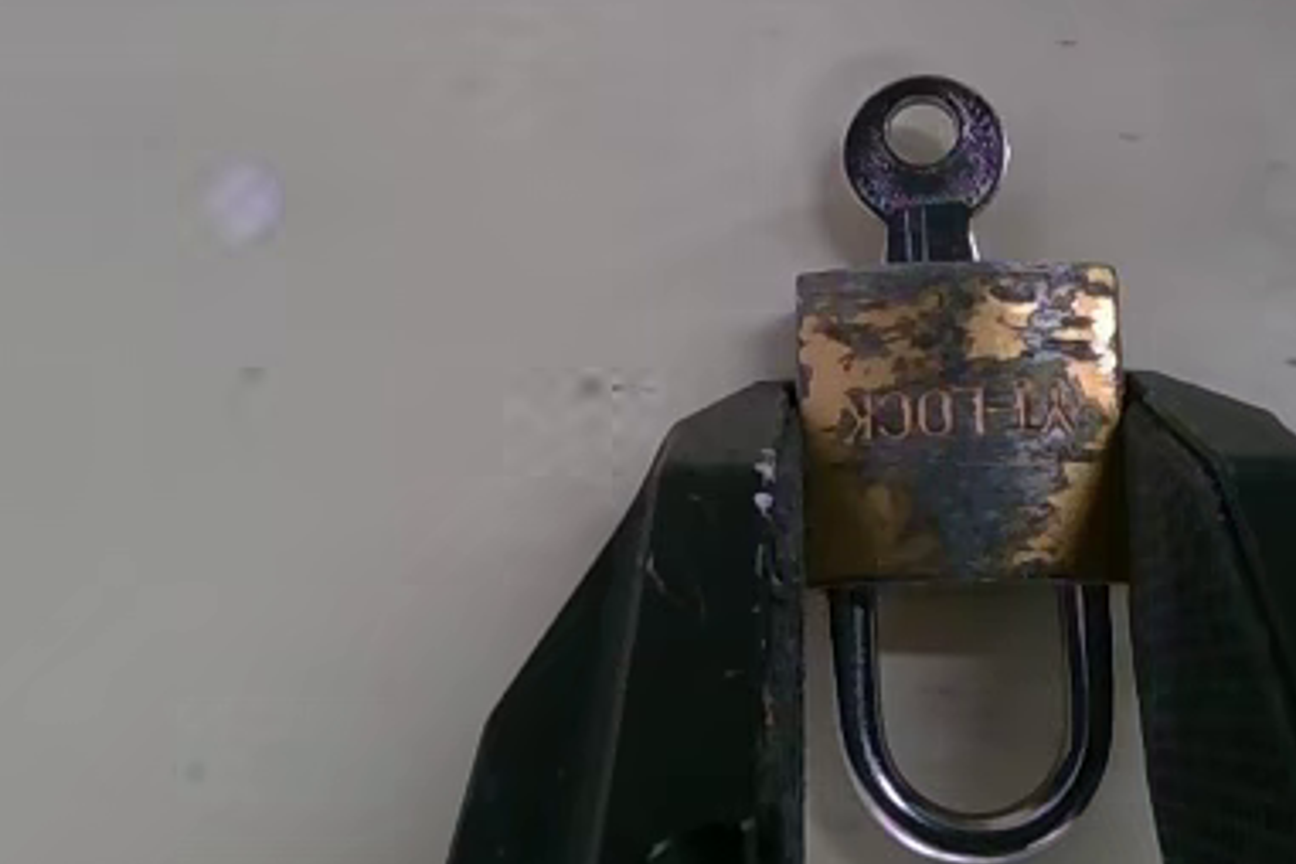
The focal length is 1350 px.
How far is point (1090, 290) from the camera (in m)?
0.098
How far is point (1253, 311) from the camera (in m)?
0.106
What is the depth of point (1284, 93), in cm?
11.3
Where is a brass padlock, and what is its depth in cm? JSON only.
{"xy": [960, 382], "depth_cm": 9.8}
